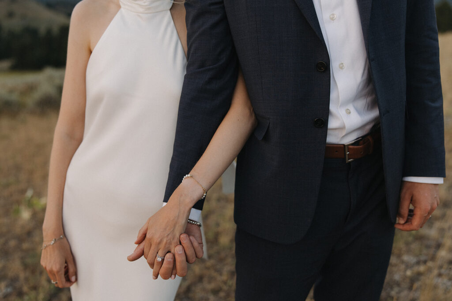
What's the range from the camera to the white shirt cuff at pixel 424,180? Use a full sentence.
Answer:
The estimated depth of the white shirt cuff at pixel 424,180 from the camera is 1.31 m.
Estimate the distance between the camera and the brown leather belt at pixel 355,147. Use a full sentence.
Answer:
The depth of the brown leather belt at pixel 355,147 is 1.25 m.
Distance from camera to the point at 207,62: does it exceed 0.5 m? Yes or no?
Answer:
Yes
Give me the range from the camera to the point at 91,105. Use a full sentence.
Answer:
The point at 91,105 lies at roughly 1.37 m from the camera.
Depth estimate for the point at 105,17, please. Use a full sentence.
Answer:
Along the camera's viewing axis, the point at 105,17 is 1.35 m out.
Taking depth into account, what's the distance between the brown leather belt at pixel 355,147 and the white shirt cuff at pixel 424,180? Use a full sentence.
Answer:
The distance from the brown leather belt at pixel 355,147 to the white shirt cuff at pixel 424,180 is 0.20 m.
Checking: how far is the point at 152,98 from my camera right now? Use a full sentence.
Answer:
From where the picture was taken, the point at 152,98 is about 1.33 m away.
